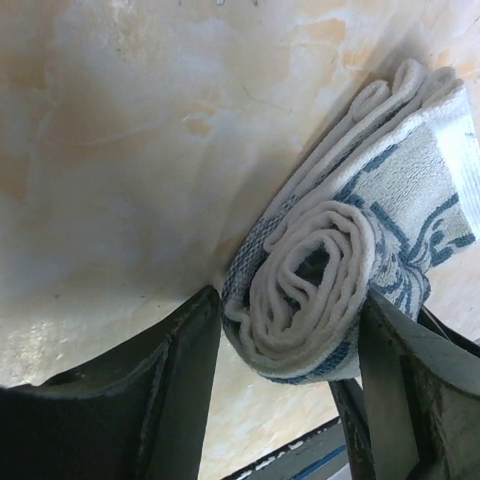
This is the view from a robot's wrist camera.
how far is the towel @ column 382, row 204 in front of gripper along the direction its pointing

3.1 centimetres

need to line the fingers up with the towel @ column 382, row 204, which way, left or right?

right

